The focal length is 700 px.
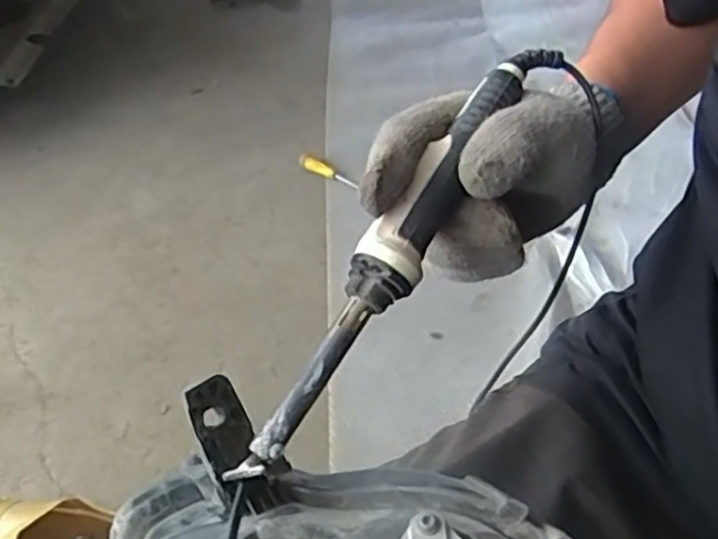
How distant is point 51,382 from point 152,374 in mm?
137

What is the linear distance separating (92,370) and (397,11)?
1159mm

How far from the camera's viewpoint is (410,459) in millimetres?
387

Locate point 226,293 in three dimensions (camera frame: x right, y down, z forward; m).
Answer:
(-0.196, 0.036, 1.043)

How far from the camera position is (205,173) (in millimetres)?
1276

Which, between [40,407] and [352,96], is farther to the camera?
[352,96]

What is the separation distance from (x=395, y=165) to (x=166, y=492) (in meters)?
0.169

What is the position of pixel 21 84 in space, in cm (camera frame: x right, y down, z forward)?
(-68.6, -37.6, 142.7)

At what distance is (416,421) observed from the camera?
841 millimetres

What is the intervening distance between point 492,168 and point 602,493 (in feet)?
0.549

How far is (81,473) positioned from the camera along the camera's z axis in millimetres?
825

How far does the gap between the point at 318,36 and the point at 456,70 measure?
1.239ft

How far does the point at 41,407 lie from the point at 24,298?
0.696 ft

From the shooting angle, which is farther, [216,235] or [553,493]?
[216,235]

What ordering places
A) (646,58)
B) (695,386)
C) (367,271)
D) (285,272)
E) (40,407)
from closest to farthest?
(367,271) < (695,386) < (646,58) < (40,407) < (285,272)

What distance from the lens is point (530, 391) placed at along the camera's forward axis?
412 mm

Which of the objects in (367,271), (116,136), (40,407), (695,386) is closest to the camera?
(367,271)

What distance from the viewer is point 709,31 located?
41.0 cm

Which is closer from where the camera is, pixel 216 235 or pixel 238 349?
pixel 238 349

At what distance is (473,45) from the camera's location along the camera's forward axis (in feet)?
5.167

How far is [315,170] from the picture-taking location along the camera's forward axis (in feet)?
4.048

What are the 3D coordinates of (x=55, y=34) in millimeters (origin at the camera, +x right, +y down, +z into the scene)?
(-684, -529, 1583)

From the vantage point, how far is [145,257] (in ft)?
3.630
